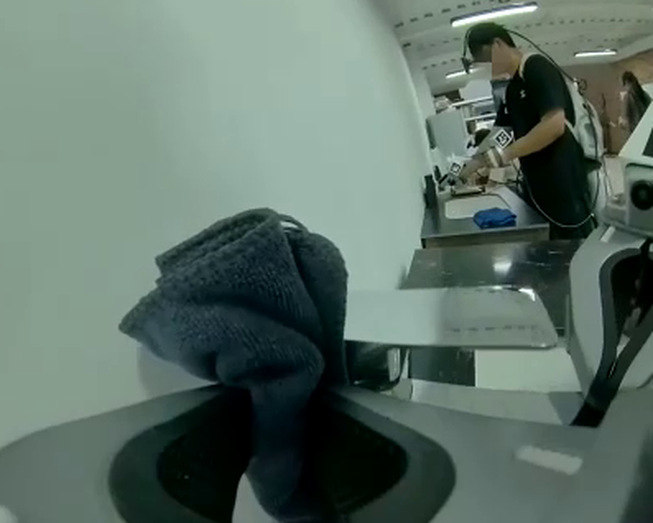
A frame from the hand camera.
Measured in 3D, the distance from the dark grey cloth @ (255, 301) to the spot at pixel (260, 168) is 10.4 cm.
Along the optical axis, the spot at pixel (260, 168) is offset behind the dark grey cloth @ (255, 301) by 6.9 cm.
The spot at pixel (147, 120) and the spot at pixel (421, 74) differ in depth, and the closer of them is the spot at pixel (147, 120).
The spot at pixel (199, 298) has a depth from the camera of 7.7 cm.
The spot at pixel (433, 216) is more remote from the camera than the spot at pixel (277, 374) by 108.4 cm.
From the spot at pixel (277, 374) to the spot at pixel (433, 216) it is 123.3 cm.
